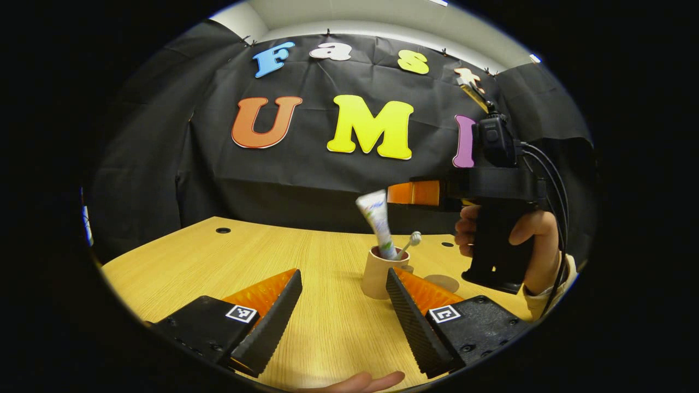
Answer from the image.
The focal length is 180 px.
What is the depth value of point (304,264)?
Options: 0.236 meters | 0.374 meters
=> 0.374 meters
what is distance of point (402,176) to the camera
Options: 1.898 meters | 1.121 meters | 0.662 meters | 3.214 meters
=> 0.662 meters
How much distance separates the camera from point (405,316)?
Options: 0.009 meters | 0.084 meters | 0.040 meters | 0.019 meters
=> 0.084 meters
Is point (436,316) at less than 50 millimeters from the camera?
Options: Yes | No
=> No
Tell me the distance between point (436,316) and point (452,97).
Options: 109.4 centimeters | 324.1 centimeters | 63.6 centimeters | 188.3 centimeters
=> 109.4 centimeters
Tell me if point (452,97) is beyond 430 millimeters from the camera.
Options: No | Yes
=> Yes
